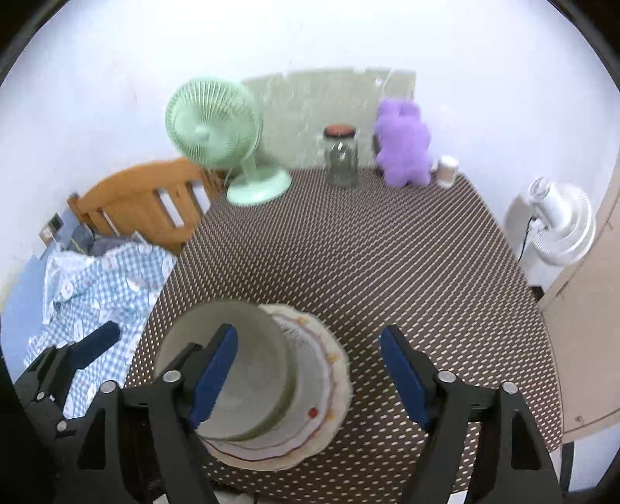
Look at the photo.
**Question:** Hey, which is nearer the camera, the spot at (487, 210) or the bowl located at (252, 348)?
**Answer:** The bowl located at (252, 348)

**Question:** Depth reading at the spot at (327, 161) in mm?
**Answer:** Approx. 492 mm

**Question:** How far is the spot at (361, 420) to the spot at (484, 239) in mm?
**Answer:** Approx. 400 mm

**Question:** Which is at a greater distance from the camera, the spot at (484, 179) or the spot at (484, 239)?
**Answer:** The spot at (484, 179)

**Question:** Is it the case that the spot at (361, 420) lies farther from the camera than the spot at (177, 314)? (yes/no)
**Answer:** No

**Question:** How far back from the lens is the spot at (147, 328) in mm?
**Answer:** Approx. 342 mm

